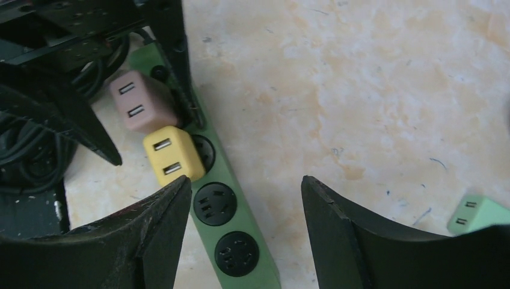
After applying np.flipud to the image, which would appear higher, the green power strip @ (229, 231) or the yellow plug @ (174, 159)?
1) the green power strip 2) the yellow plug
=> 1) the green power strip
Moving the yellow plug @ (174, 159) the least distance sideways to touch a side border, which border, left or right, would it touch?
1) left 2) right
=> 1) left
